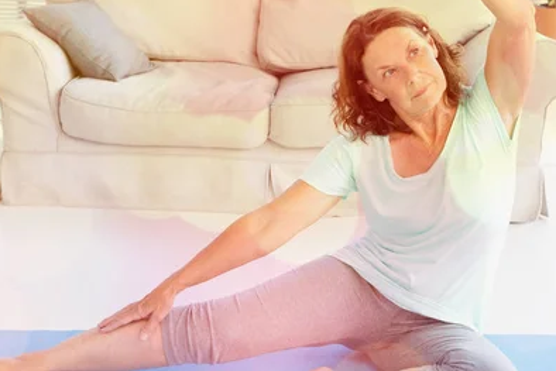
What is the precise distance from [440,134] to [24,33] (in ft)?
6.26

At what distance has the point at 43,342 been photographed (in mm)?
2303

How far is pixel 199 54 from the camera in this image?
12.9 ft

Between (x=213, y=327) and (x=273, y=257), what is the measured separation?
99cm

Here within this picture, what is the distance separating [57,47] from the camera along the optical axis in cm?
353

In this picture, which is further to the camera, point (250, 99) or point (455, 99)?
point (250, 99)

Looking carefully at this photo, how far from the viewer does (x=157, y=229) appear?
322 centimetres

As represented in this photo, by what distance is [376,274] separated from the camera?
6.62 ft

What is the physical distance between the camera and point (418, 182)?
191cm

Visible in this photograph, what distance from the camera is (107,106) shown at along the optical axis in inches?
130

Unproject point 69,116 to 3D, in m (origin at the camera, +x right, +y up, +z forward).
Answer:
(-0.69, 0.23, 3.34)

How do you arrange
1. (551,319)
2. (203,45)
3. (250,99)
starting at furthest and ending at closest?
(203,45)
(250,99)
(551,319)

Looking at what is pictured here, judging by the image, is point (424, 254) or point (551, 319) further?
point (551, 319)

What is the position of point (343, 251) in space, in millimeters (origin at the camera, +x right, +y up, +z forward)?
(138, -139, 2110)

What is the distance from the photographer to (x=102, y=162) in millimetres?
3392

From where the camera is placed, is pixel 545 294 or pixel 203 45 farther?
pixel 203 45

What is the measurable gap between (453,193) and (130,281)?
1.19m

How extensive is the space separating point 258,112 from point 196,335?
140 cm

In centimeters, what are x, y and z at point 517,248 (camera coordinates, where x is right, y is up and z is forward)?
(74, -20, 312)

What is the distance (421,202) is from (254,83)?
169 centimetres

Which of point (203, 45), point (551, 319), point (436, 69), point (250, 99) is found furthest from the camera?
point (203, 45)

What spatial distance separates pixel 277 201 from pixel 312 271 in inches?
7.8

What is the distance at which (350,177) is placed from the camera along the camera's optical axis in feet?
6.54
